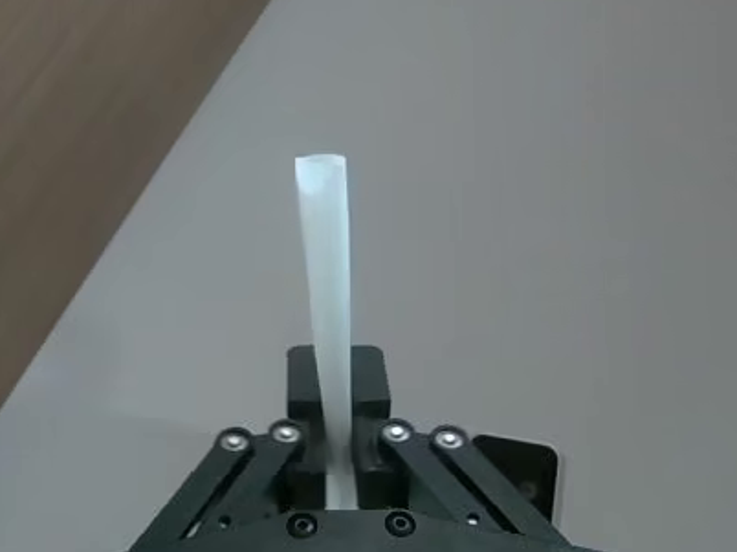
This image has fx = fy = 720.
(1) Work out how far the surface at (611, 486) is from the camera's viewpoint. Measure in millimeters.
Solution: about 673 mm
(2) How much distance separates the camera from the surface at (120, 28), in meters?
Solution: about 0.556 m
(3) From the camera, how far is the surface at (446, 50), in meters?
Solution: about 0.793 m
